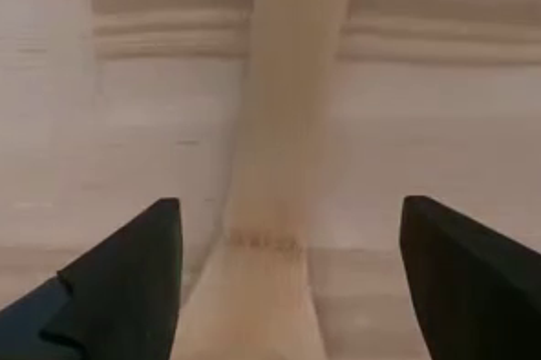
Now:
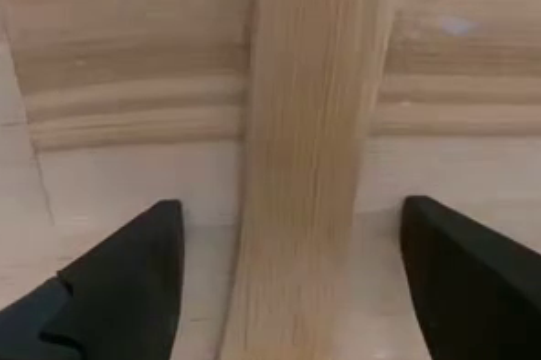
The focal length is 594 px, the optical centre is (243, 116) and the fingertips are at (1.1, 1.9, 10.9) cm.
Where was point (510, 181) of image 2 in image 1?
[443, 100]
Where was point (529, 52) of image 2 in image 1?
[455, 1]
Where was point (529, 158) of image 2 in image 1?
[456, 83]
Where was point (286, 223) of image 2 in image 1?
[274, 128]
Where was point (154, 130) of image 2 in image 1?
[185, 47]
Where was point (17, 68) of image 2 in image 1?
out of view
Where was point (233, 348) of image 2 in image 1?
[231, 214]
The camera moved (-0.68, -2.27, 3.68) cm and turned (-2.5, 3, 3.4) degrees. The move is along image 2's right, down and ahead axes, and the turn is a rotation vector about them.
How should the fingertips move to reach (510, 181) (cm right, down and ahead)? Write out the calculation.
Match in image 1: (443, 100)
Lens distortion: small
With the camera's turn undone = (443, 100) rotated by (2.5, -3, -3.4) degrees = (407, 64)
Shift in y = 64 - 181 = -117 px
Pixels from centre = 64 - 116 = -52 px
Depth = (focal length * move down - pixels from centre * move ahead) / shift = (594 * (-2.27) - (-52) * 3.68) / (-117) = (-1348.38 - (-191.36)) / (-117) = -1157.02 / (-117) = 9.9 cm
Right of the camera = (x - centre x) * depth / focal length = (510 - 243) * 9.9 / 594 = 4.5 cm
Down from the camera = (y - centre y) * depth / focal length = (181 - 116) * 9.9 / 594 = 1.1 cm
From the fingertips = (right, down, depth) - fingertips = (4.5, 1.1, 9.9) - (1.1, 1.9, 10.9) = (3.4, -0.8, -1.0) cm
Between the fingers? maybe
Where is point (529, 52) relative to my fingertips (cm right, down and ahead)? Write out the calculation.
Match in image 1: (455, 1)
Lens distortion: small
With the camera's turn undone = (455, 1) rotated by (2.5, -3, -3.4) degrees = (415, -35)
Shift in x = 415 - 529 = -114 px
Pixels from centre = 415 - 243 = 172 px
Depth = (focal length * move right - pixels from centre * move ahead) / shift = (594 * (-0.68) - 172 * 3.68) / (-114) = (-403.92 - 632.96) / (-114) = -1036.88 / (-114) = 9.1 cm
Right of the camera = (x - centre x) * depth / focal length = (529 - 243) * 9.1 / 594 = 4.4 cm
Down from the camera = (y - centre y) * depth / focal length = (52 - 116) * 9.1 / 594 = -1.0 cm
From the fingertips = (right, down, depth) - fingertips = (4.4, -1.0, 9.1) - (1.1, 1.9, 10.9) = (3.3, -2.9, -1.8) cm
Between the fingers? no
